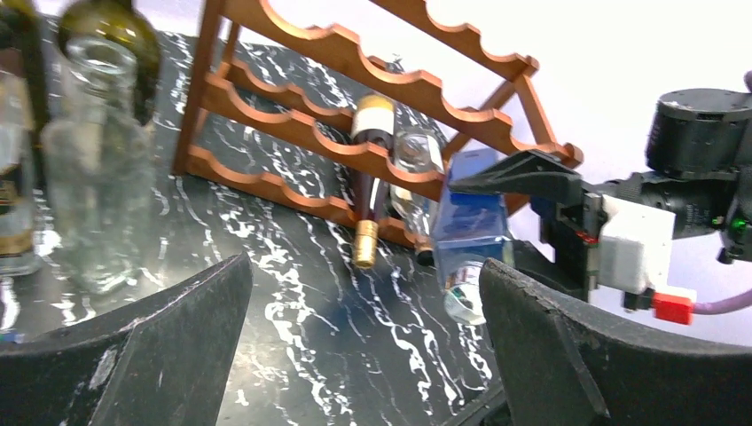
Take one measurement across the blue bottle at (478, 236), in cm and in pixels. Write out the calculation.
True size ≈ 6.4 cm
Opposite edges: (432, 241), (507, 233)
Size in pixels = √((507 − 432)² + (241 − 233)²) = 75 px
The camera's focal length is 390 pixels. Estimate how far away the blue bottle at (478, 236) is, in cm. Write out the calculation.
Depth = focal length × true size ÷ size in pixels = 390 × 6.4 ÷ 75 = 33.3 cm
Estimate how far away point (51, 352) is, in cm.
5.6
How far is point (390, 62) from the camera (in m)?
0.961
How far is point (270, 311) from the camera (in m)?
0.446
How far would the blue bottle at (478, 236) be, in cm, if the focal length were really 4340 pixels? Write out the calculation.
Depth = focal length × true size ÷ size in pixels = 4340 × 6.4 ÷ 75 = 370.3 cm
